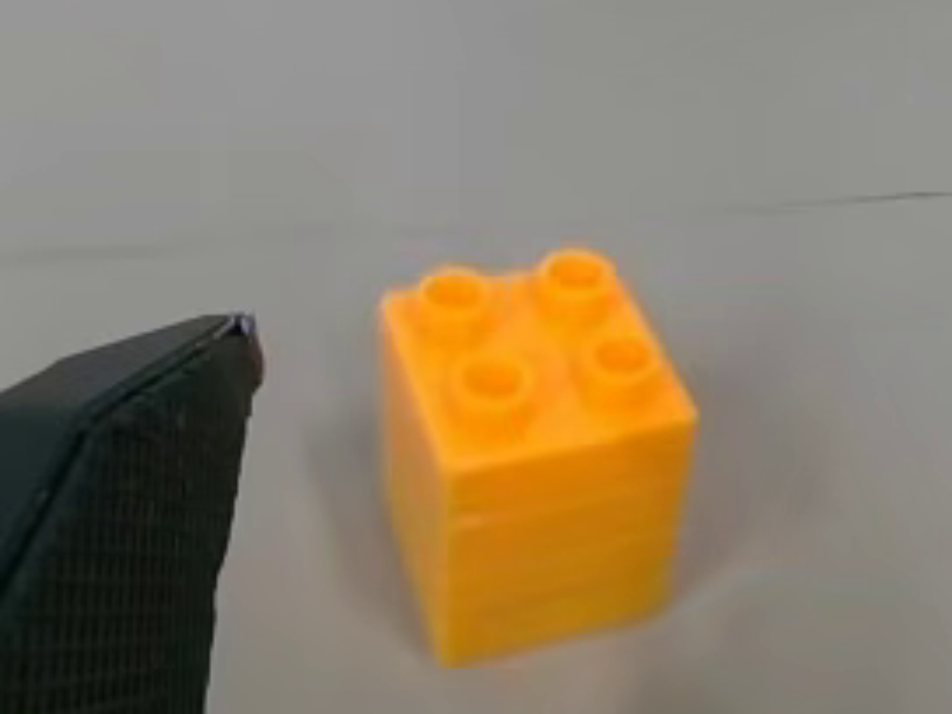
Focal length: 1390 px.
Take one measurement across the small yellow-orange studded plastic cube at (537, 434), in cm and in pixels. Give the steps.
True size ≈ 4.8 cm
Opposite edges: (514, 272), (567, 639)
Size in pixels = √((567 − 514)² + (639 − 272)²) = 371 px
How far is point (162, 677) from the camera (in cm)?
8.0
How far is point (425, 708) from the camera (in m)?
0.17
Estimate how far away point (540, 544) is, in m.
0.16
